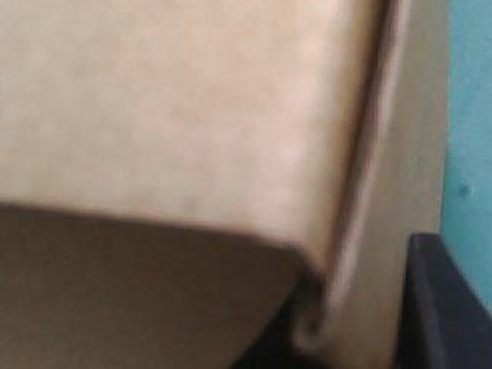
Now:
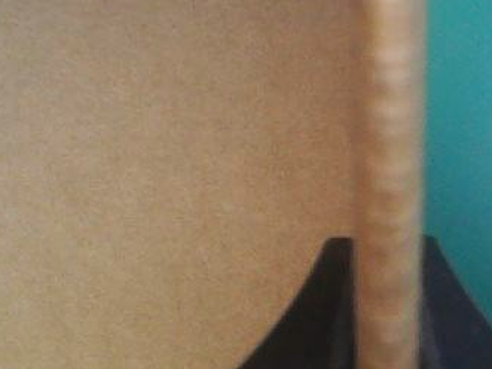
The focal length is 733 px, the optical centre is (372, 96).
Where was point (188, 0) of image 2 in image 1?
out of view
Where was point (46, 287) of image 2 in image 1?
out of view
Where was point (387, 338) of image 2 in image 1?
moved
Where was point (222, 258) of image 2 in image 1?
out of view
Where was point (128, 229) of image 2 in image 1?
out of view
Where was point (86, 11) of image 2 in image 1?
out of view
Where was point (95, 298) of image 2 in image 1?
out of view
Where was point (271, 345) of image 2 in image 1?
on the gripper
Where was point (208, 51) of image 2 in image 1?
out of view
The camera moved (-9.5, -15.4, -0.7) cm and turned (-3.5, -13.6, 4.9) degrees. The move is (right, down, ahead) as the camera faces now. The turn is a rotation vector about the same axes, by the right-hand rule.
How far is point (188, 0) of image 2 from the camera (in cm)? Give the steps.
In image 1: out of view, so can't triangulate
Depth by eye ≈ 15.9 cm
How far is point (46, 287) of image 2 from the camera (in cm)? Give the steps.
In image 1: out of view, so can't triangulate
Depth by eye ≈ 17.2 cm
